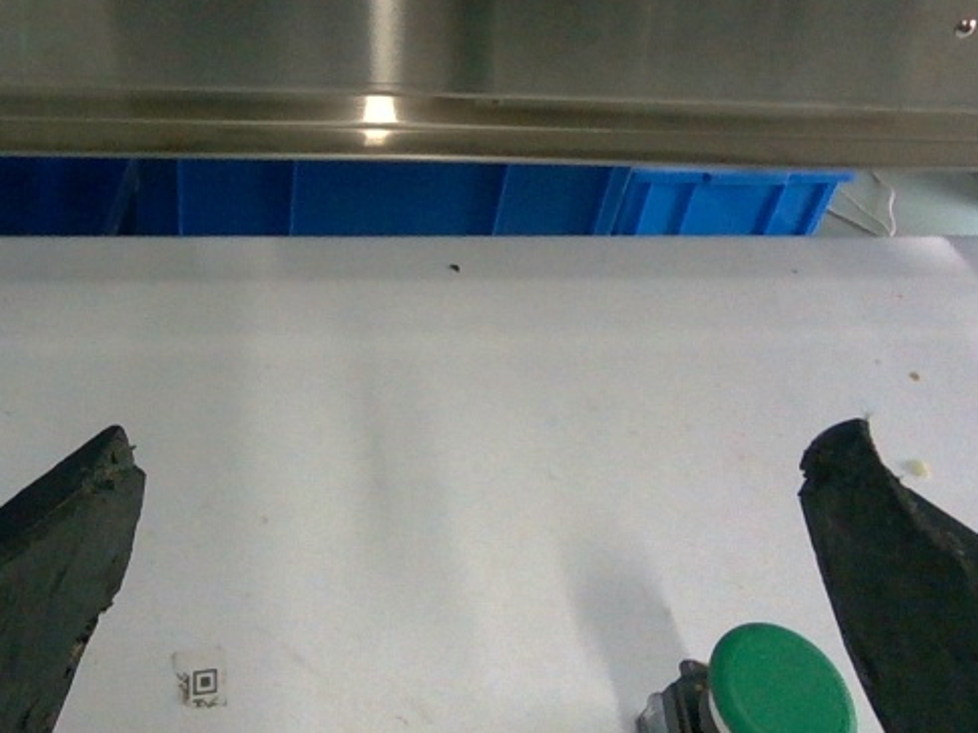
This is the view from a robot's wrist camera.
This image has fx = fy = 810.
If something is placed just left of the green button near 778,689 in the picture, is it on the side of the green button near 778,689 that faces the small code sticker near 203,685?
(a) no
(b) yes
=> b
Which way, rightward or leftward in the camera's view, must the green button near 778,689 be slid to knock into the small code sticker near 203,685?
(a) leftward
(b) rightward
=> a
